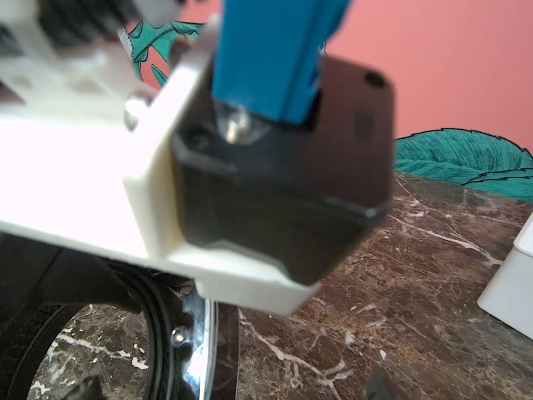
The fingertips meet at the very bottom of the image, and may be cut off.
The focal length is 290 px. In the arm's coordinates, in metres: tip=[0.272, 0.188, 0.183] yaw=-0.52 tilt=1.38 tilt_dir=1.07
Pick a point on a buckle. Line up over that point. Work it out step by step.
Buckle: pixel (207, 361)
Where the gripper would land: (233, 388)
Error right in the picture ≈ -0.008 m
Error up in the picture ≈ 0.007 m
Picture right, in the arm's axes = (cos(yaw), sin(yaw)) = (cos(-0.52), sin(-0.52)) = (0.868, -0.497)
Picture up, in the arm's axes = (-sin(yaw), cos(yaw)) = (0.497, 0.868)
Move = error right · picture right + error up · picture up = -0.008 · (0.868, -0.497) + 0.007 · (0.497, 0.868) = (-0.003, 0.010) m
Goal = tip + move = (0.272, 0.188) + (-0.003, 0.010) = (0.269, 0.198) m
Length of the move = √((-0.003)² + 0.010²) = 0.010 m
Lined up to begin with (within 0.02 m)? 0.010 < 0.02, so yes
